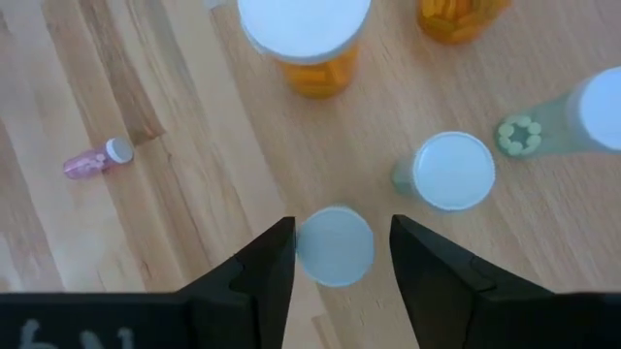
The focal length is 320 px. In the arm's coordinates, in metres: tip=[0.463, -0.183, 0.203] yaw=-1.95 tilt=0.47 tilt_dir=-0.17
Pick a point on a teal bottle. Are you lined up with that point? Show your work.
Teal bottle: at (334, 245)
Where the gripper would land: (345, 229)
Gap right in the picture ≈ -0.004 m
Gap up in the picture ≈ -0.005 m
Picture right, in the arm's axes = (cos(yaw), sin(yaw)) = (cos(-1.95), sin(-1.95)) = (-0.370, -0.929)
Picture up, in the arm's axes = (-sin(yaw), cos(yaw)) = (0.929, -0.370)
Move = gap right × picture right + gap up × picture up = -0.004 × (-0.370, -0.929) + (-0.005) × (0.929, -0.370) = (-0.003, 0.006) m
New position = tip + move = (0.463, -0.183) + (-0.003, 0.006) = (0.460, -0.177) m
Length of the move = √((-0.003)² + 0.006²) = 0.007 m
Lined up (within 0.02 m)? 0.007 < 0.02, so yes
